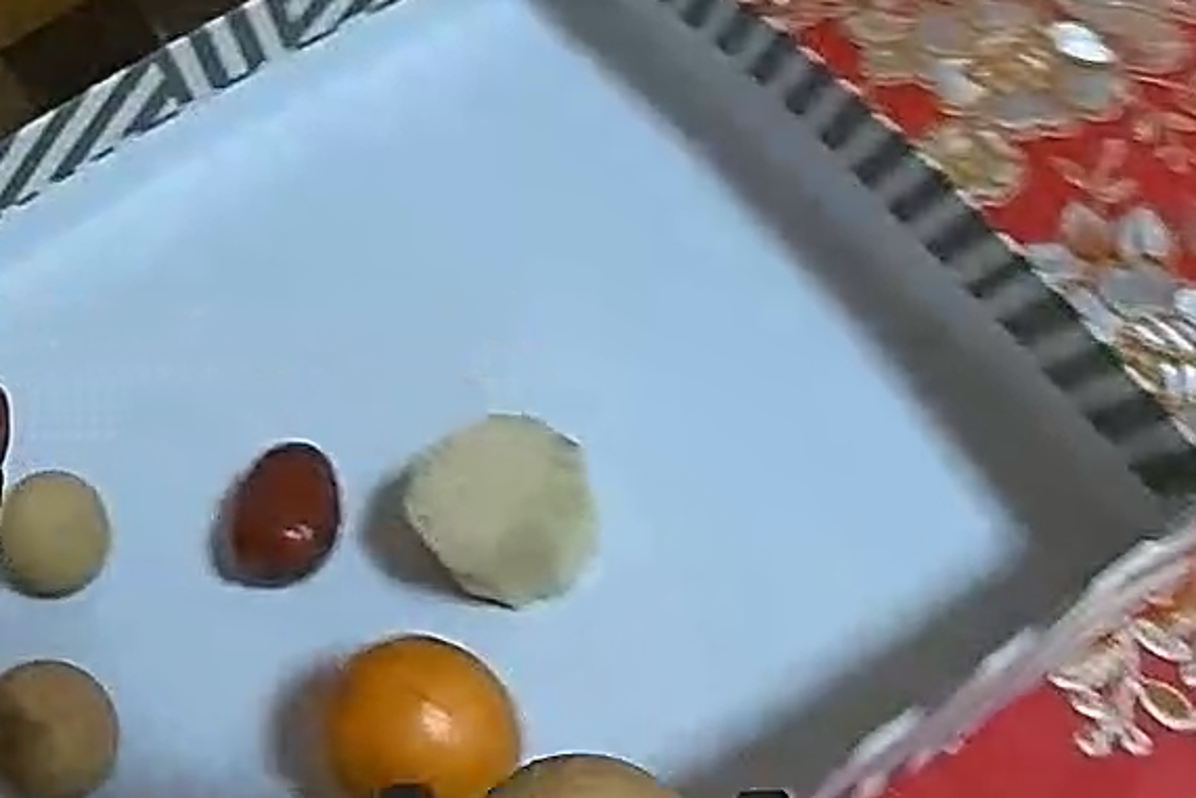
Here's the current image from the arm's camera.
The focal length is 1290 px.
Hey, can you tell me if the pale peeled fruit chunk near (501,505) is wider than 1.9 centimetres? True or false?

True.

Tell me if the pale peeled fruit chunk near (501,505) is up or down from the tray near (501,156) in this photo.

Down.

